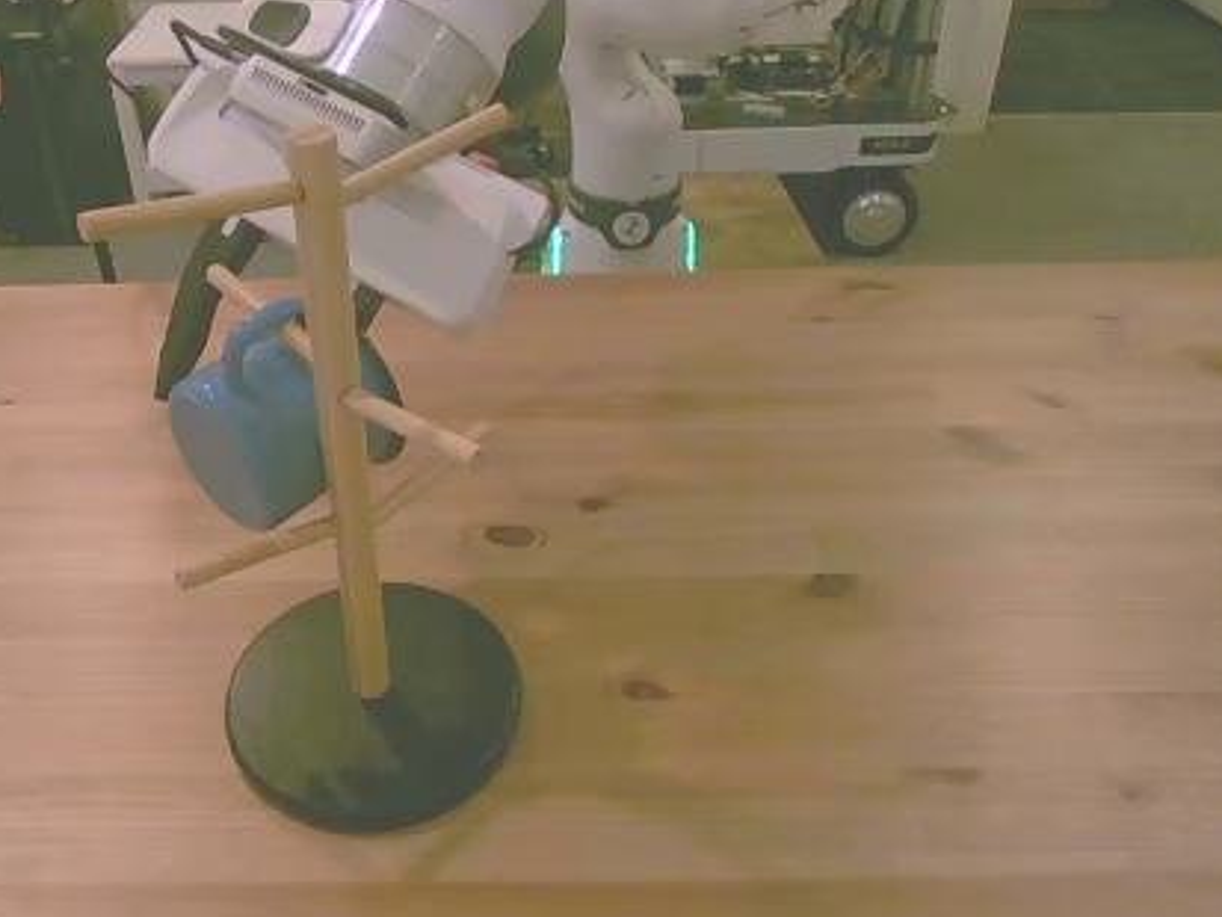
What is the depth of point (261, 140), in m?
0.589
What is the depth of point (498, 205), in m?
0.553
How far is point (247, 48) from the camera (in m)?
0.592
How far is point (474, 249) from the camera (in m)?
0.550
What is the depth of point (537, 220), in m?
0.563
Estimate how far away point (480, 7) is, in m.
0.566
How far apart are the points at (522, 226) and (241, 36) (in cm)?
17.4
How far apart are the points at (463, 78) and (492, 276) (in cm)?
9.9
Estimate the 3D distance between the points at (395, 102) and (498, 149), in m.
0.056
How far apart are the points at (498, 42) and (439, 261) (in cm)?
11.8
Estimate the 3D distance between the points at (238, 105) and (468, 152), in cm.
12.4
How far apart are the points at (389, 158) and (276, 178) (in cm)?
5.9
